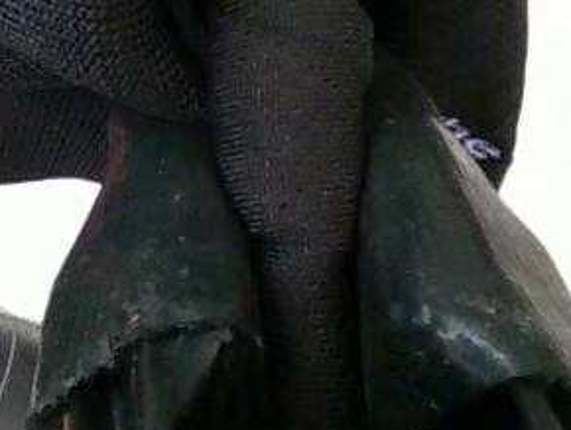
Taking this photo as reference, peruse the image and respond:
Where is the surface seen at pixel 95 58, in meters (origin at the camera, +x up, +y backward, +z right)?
(0.013, -0.064, -0.016)

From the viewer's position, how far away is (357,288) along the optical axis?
0.211 ft

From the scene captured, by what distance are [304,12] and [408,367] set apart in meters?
0.029

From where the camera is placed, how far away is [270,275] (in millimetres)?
64

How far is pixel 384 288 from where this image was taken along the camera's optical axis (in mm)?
61

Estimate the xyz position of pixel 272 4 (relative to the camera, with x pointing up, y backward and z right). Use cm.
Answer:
(1.7, -6.4, -0.1)

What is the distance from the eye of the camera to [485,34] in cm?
11.0

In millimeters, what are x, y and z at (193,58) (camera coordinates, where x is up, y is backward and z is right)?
(14, -68, -8)

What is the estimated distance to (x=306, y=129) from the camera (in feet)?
0.209

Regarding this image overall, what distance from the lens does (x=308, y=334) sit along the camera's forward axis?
0.064 meters

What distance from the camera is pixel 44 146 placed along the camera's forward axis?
0.110 m

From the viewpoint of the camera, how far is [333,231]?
6.4 centimetres

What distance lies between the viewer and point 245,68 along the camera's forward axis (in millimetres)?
64
